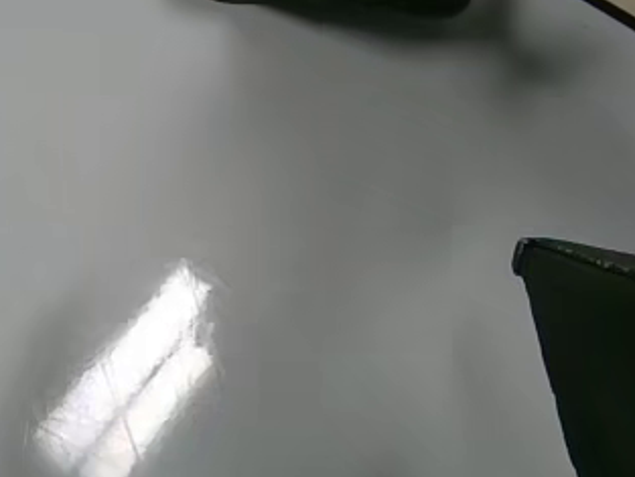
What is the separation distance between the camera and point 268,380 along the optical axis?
139mm

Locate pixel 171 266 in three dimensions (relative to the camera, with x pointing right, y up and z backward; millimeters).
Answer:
(-27, -5, -145)

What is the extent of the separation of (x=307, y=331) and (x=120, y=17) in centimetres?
8.2

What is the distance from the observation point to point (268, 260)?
0.152 m

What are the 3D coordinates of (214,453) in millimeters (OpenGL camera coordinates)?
(-17, -35, -130)

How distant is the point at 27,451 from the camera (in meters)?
0.121

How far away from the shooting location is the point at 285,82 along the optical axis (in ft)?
0.576

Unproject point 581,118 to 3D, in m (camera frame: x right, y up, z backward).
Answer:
(0.060, 0.028, -0.195)

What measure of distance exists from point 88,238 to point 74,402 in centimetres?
3.1

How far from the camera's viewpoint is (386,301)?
6.05 inches

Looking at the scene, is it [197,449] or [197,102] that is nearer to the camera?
[197,449]

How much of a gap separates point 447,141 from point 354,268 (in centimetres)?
4.2

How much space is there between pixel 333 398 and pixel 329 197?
0.139 ft

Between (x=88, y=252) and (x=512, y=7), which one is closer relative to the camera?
(x=88, y=252)

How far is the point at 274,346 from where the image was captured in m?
0.143

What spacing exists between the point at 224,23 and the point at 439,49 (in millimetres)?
52

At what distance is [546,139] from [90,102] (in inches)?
4.02

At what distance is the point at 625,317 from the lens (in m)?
0.087

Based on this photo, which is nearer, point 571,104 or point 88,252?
point 88,252

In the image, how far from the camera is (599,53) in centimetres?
20.8

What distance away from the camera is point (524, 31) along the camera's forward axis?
0.668ft
